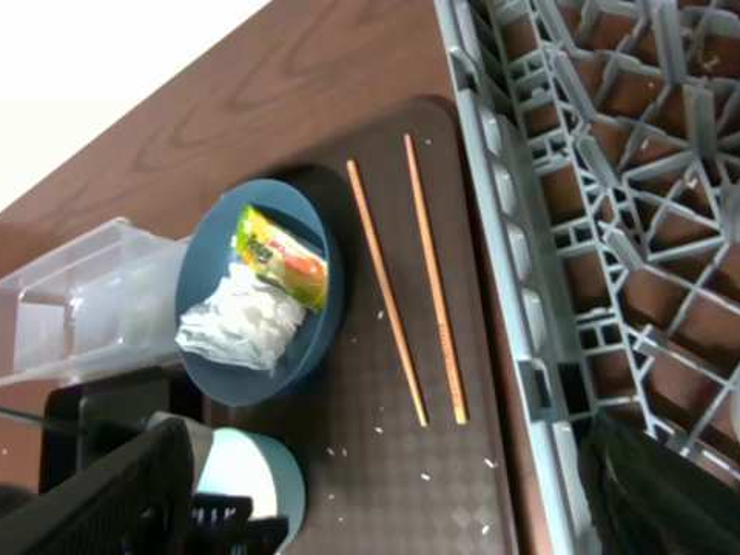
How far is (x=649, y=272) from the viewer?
300 millimetres

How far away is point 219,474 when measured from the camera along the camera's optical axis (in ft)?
1.482

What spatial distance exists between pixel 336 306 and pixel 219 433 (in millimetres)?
162

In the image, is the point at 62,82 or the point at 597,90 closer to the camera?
the point at 597,90

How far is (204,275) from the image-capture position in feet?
1.673

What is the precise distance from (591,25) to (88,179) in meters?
0.731

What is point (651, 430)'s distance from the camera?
0.276m

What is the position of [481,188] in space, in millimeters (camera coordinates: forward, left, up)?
(271, -61, 48)

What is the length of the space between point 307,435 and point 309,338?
3.32 inches

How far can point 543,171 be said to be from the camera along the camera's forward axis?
343mm

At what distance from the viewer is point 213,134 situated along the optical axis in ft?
1.974

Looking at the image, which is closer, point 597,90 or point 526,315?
point 526,315

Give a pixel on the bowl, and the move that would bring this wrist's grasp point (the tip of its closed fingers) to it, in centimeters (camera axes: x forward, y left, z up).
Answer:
[253,478], offset (32.9, 9.9, -13.6)

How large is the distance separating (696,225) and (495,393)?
0.163 meters

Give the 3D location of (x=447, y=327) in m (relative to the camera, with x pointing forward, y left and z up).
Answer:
(0.372, -0.058, -0.037)

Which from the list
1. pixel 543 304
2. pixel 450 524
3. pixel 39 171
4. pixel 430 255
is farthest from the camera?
pixel 39 171

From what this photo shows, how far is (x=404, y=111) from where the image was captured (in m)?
0.430

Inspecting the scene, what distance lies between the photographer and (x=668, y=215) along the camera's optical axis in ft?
0.966
